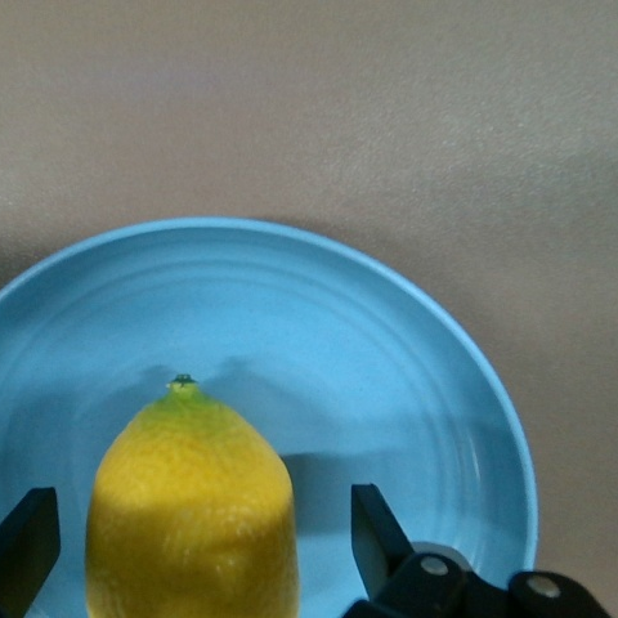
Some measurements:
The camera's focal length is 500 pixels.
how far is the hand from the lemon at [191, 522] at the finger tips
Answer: 4.9 cm.
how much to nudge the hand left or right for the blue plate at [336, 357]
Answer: Right 4.1 cm.
